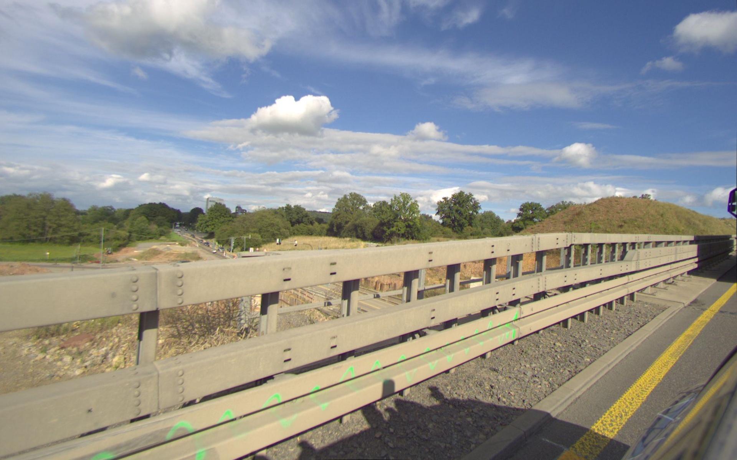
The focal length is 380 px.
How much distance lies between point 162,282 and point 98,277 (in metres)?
7.37

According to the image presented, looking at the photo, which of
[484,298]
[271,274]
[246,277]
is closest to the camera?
[484,298]

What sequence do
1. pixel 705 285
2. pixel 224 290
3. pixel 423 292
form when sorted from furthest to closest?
pixel 224 290 → pixel 423 292 → pixel 705 285

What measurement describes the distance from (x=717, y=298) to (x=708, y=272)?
6.24 metres

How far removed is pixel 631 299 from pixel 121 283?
56.3m

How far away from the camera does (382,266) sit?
73.3m

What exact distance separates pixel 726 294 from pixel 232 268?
73.8m

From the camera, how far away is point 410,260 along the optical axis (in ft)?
242

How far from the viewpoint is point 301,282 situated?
171ft

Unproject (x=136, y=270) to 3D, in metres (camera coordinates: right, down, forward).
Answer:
(-36.48, 6.88, 61.21)

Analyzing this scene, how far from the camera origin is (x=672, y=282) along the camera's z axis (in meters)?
10.1

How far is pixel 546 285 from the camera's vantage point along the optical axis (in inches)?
1670

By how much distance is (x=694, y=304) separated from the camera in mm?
7599

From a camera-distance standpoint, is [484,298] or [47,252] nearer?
[484,298]

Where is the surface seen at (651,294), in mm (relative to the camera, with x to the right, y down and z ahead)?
(6069, 1390, 8026)

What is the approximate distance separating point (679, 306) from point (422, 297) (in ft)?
121

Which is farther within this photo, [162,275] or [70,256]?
[70,256]

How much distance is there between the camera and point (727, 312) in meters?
6.87

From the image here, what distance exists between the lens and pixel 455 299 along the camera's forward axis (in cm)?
4109

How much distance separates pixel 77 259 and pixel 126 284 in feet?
102

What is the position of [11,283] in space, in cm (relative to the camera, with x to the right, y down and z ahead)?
(-2464, 389, 2669)

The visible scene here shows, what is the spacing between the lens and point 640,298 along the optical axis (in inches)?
300
